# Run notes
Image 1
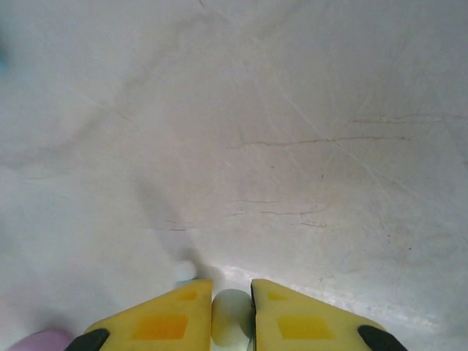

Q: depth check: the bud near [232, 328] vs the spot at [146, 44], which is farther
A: The spot at [146, 44]
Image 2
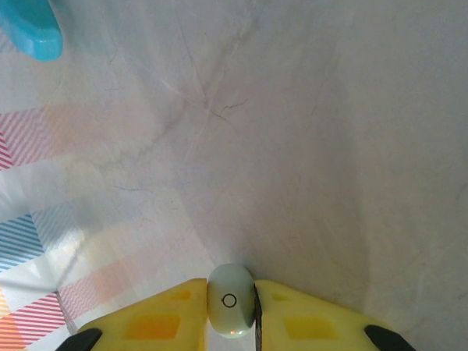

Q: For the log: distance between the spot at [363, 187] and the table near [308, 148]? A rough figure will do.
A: 14 millimeters
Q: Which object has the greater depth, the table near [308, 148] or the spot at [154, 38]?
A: The spot at [154, 38]
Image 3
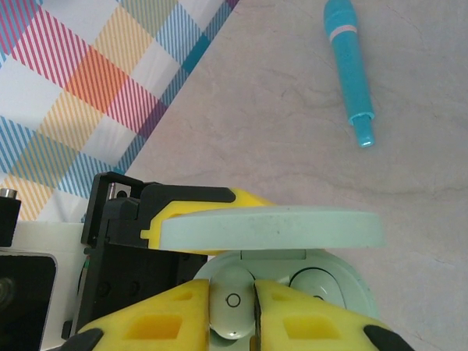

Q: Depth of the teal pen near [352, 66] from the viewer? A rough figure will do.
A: 411 millimeters
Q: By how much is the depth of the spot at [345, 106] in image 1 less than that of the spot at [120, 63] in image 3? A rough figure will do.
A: 448 millimeters
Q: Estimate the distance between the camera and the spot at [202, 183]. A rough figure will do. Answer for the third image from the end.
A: 152 millimeters
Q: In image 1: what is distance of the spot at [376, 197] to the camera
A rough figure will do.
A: 122 millimeters
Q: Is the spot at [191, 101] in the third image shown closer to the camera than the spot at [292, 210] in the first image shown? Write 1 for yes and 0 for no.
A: 0
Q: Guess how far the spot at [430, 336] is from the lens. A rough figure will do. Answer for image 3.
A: 303 millimeters
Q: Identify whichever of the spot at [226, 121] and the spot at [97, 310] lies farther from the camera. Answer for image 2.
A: The spot at [97, 310]
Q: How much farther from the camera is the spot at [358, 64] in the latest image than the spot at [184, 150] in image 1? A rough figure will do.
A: 258 millimeters
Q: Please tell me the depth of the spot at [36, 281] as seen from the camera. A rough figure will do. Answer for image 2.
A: 561 millimeters
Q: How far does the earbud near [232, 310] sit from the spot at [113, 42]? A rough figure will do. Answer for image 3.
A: 575 millimeters
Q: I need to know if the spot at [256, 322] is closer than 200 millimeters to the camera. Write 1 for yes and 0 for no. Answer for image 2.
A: 1
